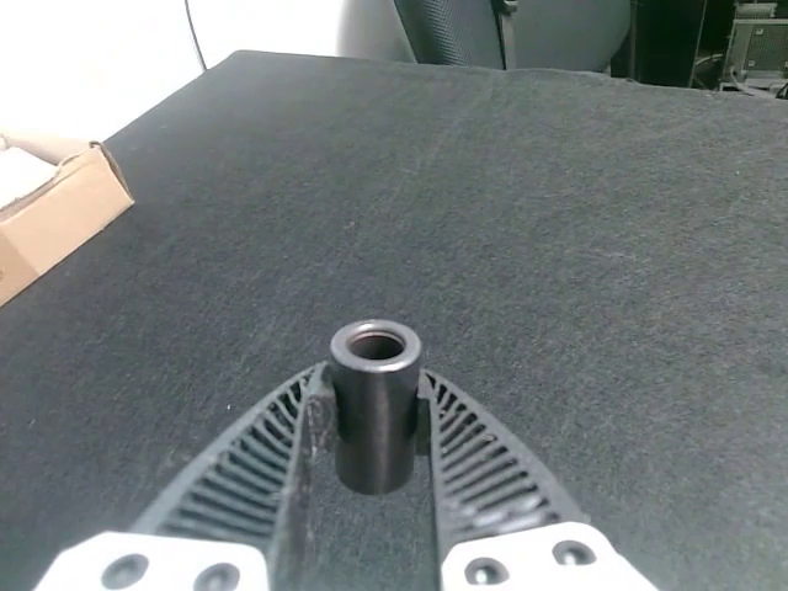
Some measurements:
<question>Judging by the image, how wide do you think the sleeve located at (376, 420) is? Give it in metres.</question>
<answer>0.02 metres.</answer>
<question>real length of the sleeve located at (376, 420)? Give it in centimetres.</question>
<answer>4 centimetres.</answer>
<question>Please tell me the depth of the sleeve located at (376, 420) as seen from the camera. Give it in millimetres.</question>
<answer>122 millimetres.</answer>
